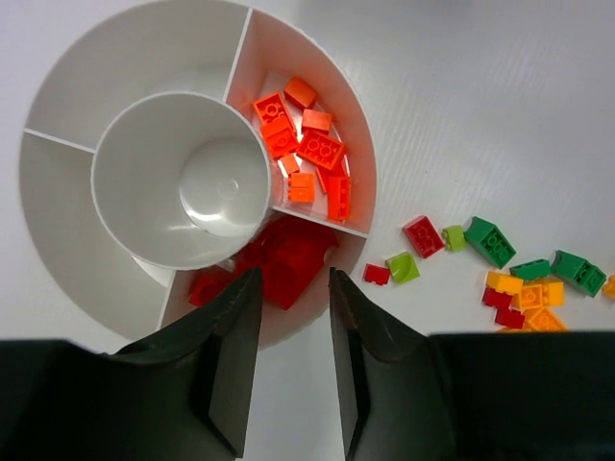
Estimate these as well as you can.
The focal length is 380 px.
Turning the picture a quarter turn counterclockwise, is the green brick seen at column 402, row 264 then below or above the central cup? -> above
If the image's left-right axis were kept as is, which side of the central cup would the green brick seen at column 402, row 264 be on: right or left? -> right
